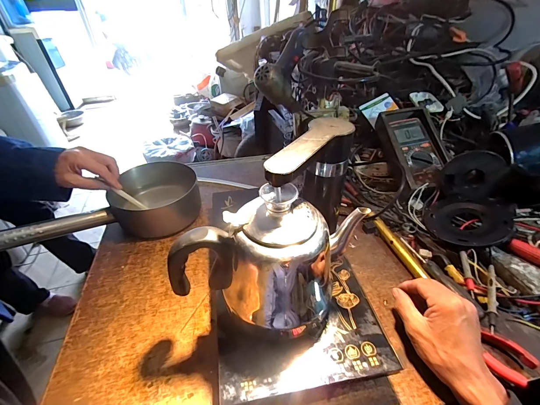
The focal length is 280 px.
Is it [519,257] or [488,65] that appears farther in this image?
[488,65]

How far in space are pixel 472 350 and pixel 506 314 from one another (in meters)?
0.150

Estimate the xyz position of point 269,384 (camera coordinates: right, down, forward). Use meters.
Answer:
(0.000, 0.192, 0.293)

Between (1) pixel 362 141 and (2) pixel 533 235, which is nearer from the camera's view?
(2) pixel 533 235

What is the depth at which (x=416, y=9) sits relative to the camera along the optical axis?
3.148ft

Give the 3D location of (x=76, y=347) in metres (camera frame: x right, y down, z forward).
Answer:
(-0.250, 0.187, 0.359)

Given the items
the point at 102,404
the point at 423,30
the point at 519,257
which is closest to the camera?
the point at 102,404

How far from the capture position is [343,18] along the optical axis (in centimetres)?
44.9

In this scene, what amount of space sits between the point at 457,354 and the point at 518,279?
0.214 meters

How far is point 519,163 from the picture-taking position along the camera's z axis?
49.8 cm

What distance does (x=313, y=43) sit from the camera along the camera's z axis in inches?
18.86

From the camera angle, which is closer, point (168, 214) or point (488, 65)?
point (168, 214)

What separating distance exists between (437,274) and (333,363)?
0.241 meters

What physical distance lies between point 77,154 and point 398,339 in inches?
22.55

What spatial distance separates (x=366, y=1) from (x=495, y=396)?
1.188 metres

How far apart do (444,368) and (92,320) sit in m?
0.451

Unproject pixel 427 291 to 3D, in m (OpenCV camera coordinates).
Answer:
(0.196, 0.111, 0.348)

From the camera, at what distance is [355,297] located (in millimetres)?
373

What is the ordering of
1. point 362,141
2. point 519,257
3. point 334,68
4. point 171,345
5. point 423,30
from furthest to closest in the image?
point 423,30 > point 362,141 > point 334,68 > point 519,257 > point 171,345

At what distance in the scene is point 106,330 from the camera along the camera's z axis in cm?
38.0

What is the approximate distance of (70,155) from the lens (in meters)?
0.465

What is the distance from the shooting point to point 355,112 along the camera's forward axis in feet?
2.335

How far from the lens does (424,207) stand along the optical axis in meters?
0.556
